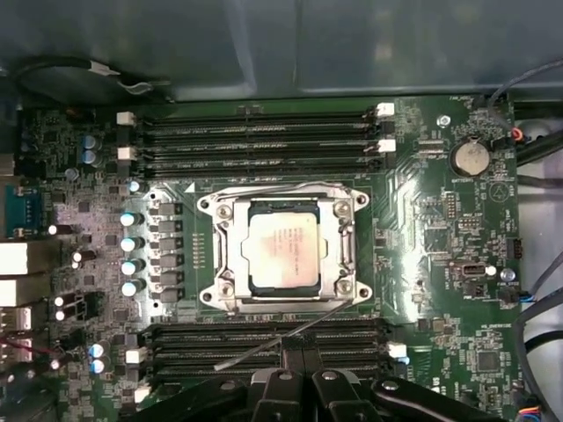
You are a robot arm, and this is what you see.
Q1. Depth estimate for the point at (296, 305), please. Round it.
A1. 21 cm

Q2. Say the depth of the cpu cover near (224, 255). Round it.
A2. 21 cm

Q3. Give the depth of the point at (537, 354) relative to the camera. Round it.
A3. 22 cm

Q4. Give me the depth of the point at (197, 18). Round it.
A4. 13 cm

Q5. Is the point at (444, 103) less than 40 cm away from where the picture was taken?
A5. yep

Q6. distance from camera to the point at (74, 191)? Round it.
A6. 21 cm

